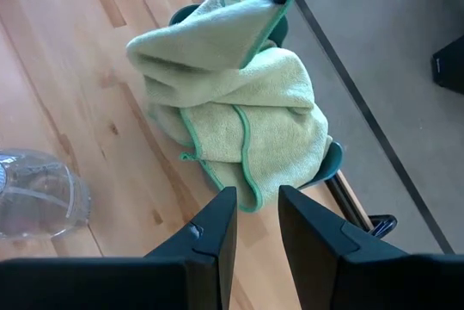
- fingertip-to-green towel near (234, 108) distance: 21.4 centimeters
